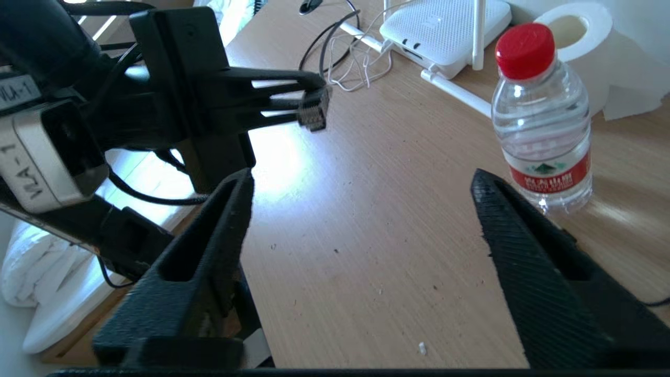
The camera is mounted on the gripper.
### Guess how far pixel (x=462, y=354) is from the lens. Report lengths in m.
Around 0.321 meters

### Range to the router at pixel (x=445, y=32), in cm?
Around 48.6 centimeters

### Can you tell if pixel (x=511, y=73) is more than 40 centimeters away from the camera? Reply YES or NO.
NO

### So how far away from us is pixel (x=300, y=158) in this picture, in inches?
Around 23.8 inches

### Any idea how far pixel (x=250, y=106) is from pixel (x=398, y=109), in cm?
Around 35.3 centimeters

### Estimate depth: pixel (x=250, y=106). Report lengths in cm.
Around 19.9 centimeters

